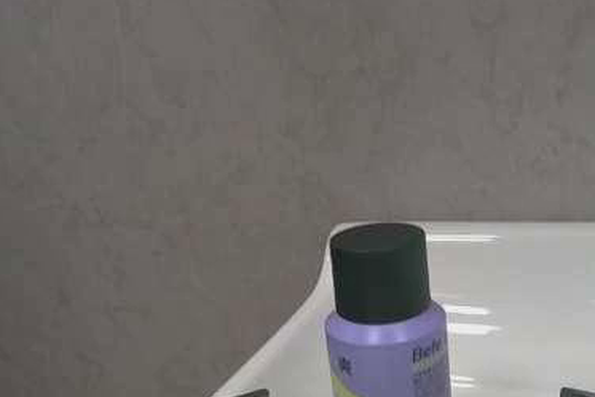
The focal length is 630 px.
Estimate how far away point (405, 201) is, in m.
0.407
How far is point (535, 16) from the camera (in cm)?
34.6
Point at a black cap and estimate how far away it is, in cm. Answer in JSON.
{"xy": [378, 260], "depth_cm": 20.3}
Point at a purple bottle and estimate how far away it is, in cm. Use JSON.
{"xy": [386, 335], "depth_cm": 20.8}
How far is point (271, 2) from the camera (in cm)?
39.0
